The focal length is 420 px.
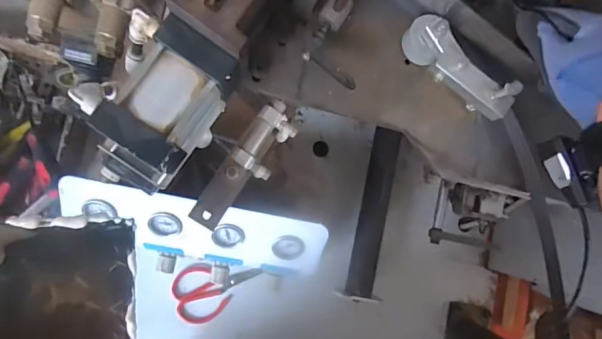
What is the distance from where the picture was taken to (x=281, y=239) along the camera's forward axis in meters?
0.610

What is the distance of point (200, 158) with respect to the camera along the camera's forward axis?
70.4 cm

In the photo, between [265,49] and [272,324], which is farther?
[272,324]

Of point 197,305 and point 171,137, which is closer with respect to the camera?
point 171,137

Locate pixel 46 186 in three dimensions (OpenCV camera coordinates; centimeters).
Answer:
(-37.9, 2.6, 62.2)

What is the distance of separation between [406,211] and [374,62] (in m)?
0.404

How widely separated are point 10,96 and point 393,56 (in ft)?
2.031

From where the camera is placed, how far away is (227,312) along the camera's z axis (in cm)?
75.0

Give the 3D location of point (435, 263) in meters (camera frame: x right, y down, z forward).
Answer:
(0.262, 0.184, 0.812)

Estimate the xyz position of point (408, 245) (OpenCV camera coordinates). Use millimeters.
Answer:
(209, 147, 807)

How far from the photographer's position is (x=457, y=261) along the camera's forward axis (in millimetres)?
821

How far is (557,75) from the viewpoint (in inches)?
14.86

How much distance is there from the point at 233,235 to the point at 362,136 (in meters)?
0.317

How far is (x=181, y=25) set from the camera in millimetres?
369

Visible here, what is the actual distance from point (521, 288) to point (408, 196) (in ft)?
0.896

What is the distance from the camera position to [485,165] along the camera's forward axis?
48.2 centimetres

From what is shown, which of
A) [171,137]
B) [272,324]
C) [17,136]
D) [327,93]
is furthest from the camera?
[272,324]

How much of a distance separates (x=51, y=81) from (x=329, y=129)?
480 millimetres

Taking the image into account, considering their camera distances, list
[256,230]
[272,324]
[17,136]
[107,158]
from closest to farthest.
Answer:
[107,158]
[256,230]
[17,136]
[272,324]

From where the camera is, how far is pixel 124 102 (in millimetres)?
374

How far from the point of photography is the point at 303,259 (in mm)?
628

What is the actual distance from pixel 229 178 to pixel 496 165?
1.003 feet
